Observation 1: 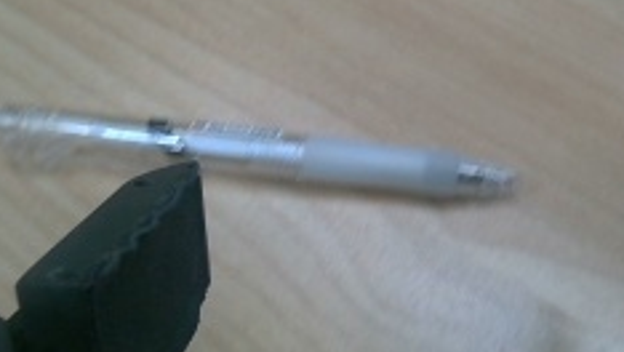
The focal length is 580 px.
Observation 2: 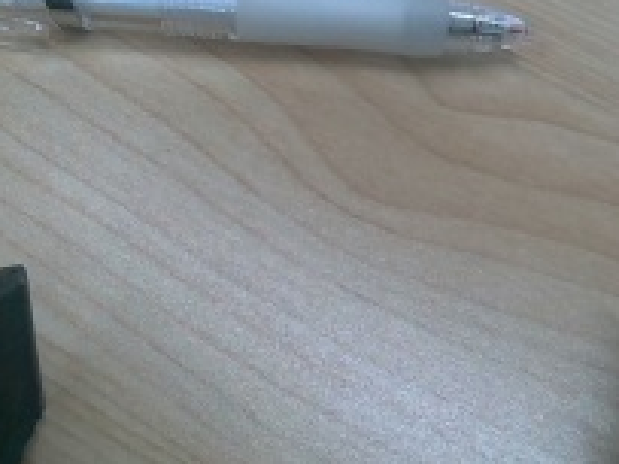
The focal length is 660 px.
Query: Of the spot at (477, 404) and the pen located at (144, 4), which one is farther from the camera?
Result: The pen located at (144, 4) is further away.
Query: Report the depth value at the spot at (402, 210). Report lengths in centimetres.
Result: The spot at (402, 210) sits about 11.3 cm away.
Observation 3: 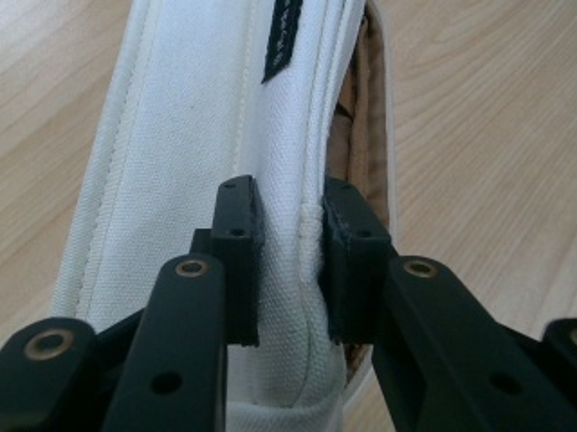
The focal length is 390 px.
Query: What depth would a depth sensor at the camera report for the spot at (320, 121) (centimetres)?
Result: Its depth is about 11.2 cm.
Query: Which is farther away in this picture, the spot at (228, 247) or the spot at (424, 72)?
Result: The spot at (424, 72), by depth.
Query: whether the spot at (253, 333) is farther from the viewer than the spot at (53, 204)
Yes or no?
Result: No
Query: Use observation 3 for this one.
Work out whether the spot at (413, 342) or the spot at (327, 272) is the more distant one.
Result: The spot at (327, 272) is deeper.
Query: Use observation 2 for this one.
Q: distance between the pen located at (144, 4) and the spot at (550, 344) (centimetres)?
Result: It's about 9.3 cm.
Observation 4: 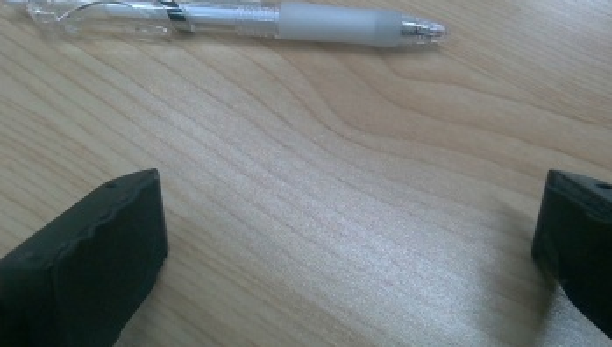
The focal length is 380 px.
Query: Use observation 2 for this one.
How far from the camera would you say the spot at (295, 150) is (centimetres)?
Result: Roughly 11.8 cm from the viewpoint.
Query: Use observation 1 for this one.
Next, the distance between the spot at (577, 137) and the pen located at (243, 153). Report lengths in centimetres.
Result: Somewhere around 8.9 cm.
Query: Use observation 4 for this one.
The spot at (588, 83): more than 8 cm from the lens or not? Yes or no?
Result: Yes
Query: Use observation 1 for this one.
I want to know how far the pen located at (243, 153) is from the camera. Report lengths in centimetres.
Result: Close to 15.1 cm.
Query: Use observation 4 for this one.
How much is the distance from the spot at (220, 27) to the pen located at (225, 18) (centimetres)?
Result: Approximately 0.3 cm.
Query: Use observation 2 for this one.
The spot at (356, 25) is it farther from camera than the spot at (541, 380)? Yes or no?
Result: Yes
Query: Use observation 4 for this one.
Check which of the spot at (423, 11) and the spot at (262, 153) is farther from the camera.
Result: The spot at (423, 11) sits farther back.
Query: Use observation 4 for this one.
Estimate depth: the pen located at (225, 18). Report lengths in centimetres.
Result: 12.2 cm, roughly.
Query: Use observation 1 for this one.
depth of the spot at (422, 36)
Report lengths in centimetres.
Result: Around 17.1 cm.
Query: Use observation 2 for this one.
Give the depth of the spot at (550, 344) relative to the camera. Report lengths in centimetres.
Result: It's 10.3 cm away.
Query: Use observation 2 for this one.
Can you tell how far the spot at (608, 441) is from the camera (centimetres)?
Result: The camera is 9.7 cm from the spot at (608, 441).
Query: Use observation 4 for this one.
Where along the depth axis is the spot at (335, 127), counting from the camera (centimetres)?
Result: Looks like 11.3 cm.
